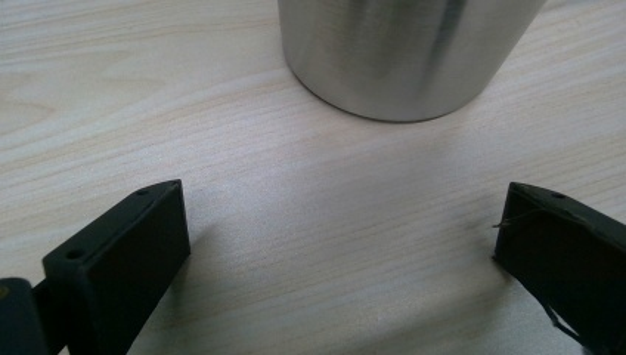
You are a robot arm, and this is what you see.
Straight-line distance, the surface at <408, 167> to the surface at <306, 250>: five centimetres.
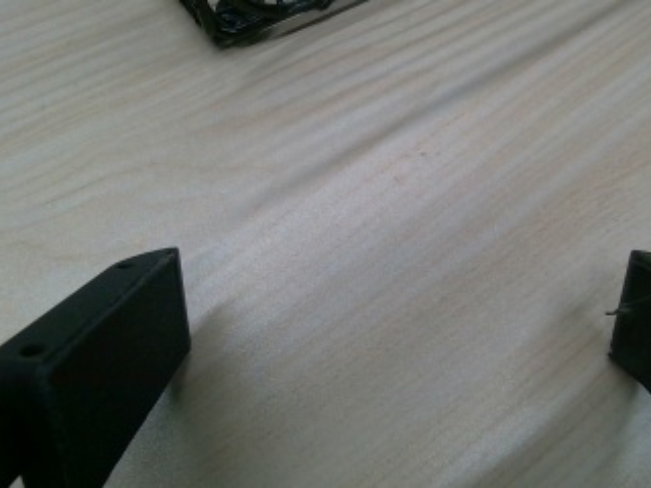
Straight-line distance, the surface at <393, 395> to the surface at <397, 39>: eleven centimetres.
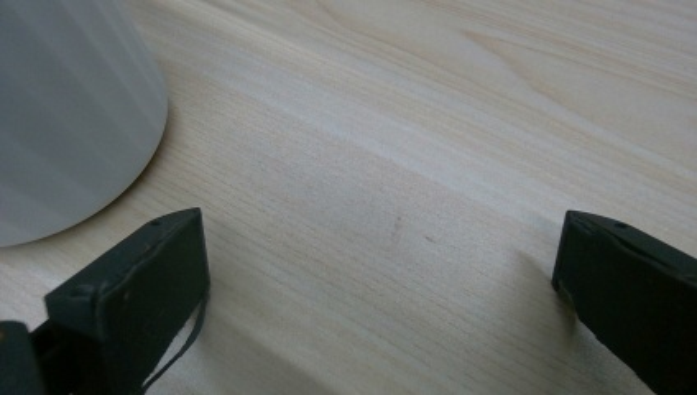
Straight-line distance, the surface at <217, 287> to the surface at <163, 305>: three centimetres.
